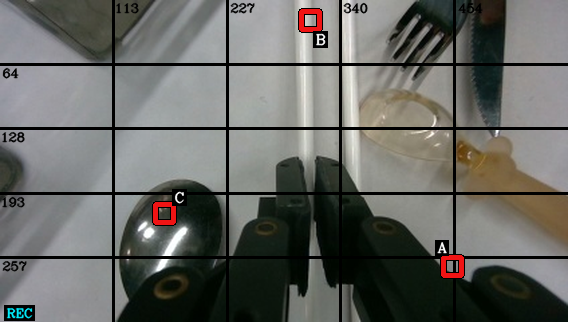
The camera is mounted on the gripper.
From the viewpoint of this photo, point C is 0.112 m away.
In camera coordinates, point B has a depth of 0.130 m.
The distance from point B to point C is 0.103 m.
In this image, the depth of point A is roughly 0.118 m.
